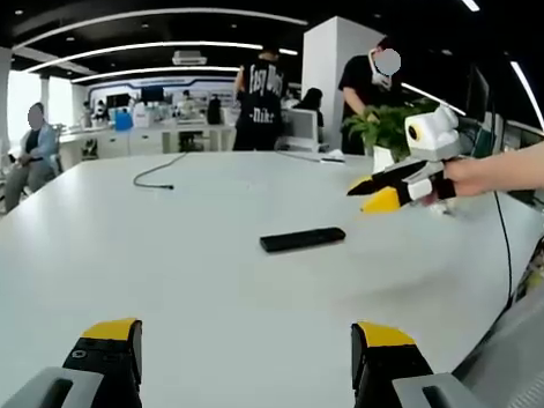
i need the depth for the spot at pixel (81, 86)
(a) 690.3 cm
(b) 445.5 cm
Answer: b
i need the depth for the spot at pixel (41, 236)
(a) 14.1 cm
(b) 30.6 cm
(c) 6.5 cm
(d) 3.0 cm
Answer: b
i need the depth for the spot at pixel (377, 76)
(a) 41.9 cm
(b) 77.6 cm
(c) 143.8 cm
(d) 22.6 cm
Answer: c
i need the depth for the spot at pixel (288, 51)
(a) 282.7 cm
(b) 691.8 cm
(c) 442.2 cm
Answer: c
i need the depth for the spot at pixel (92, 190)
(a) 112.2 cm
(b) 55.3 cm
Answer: b
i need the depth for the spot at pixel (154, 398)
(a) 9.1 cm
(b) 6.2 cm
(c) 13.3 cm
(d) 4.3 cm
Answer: c
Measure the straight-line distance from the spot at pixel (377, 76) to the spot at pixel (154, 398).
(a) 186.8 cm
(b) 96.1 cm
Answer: a
